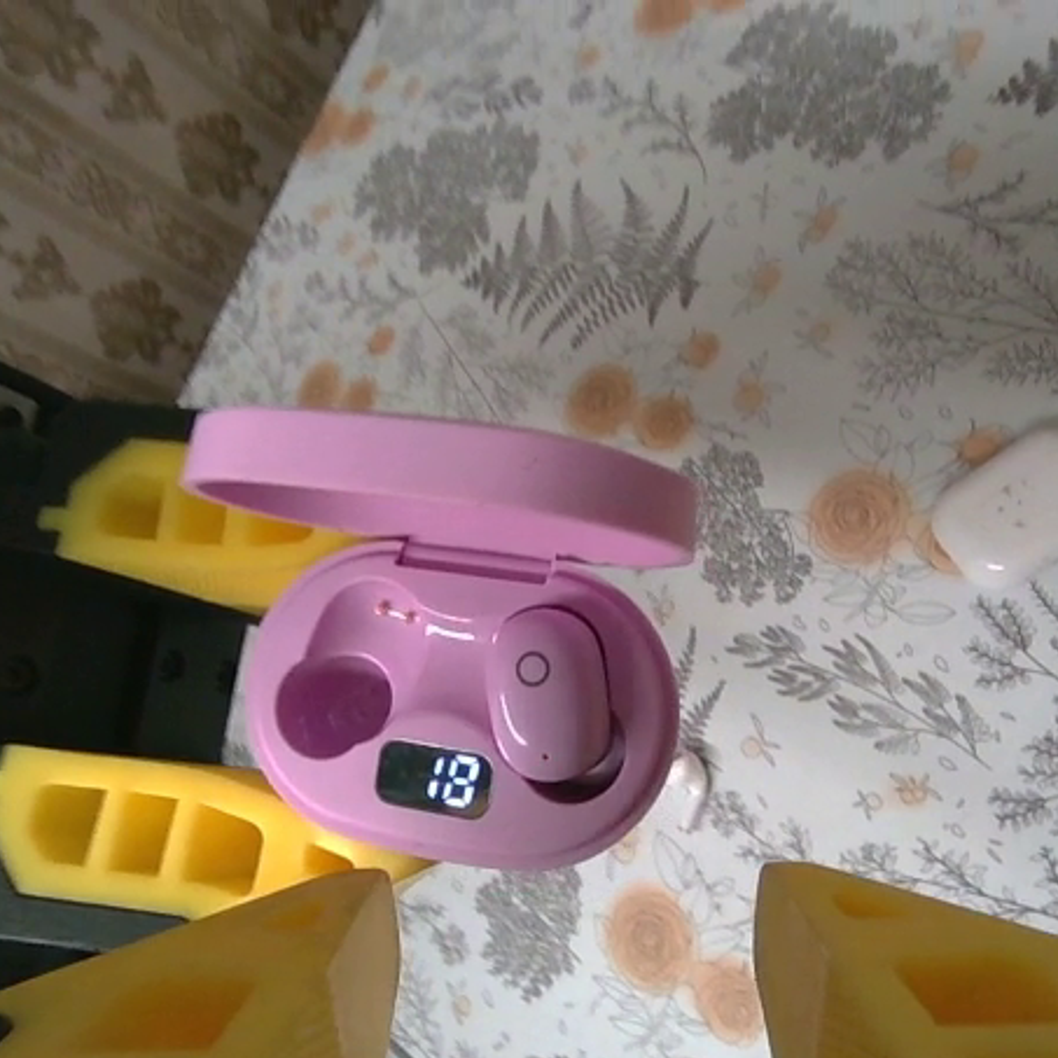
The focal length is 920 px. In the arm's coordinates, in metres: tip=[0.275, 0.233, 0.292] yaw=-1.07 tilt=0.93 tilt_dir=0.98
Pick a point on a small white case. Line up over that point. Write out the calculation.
Small white case: at (1042, 496)
Where the gripper would land: (992, 892)
Error right in the image ≈ 0.041 m
Error up in the image ≈ 0.131 m
Image right, in the arm's axes = (cos(yaw), sin(yaw)) = (cos(-1.07), sin(-1.07)) = (0.480, -0.877)
Image up, in the arm's axes = (-sin(yaw), cos(yaw)) = (0.877, 0.480)
Move = error right · image right + error up · image up = 0.041 · (0.480, -0.877) + 0.131 · (0.877, 0.480) = (0.135, 0.027) m
New position = tip + move = (0.275, 0.233) + (0.135, 0.027) = (0.410, 0.260) m
Length of the move = √(0.135² + 0.027²) = 0.138 m
Lined up before moving (within 0.02 m)? 0.138 ≥ 0.02, so no
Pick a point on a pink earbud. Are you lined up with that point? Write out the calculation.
Pink earbud: at (545, 671)
Where the gripper would land: (992, 892)
Error right in the image ≈ -0.007 m
Error up in the image ≈ 0.027 m
Image right, in the arm's axes = (cos(yaw), sin(yaw)) = (cos(-1.07), sin(-1.07)) = (0.480, -0.877)
Image up, in the arm's axes = (-sin(yaw), cos(yaw)) = (0.877, 0.480)
Move = error right · image right + error up · image up = -0.007 · (0.480, -0.877) + 0.027 · (0.877, 0.480) = (0.020, 0.019) m
New position = tip + move = (0.275, 0.233) + (0.020, 0.019) = (0.295, 0.252) m
Length of the move = √(0.020² + 0.019²) = 0.028 m
Lined up (within 0.02 m)? 0.028 ≥ 0.02, so no
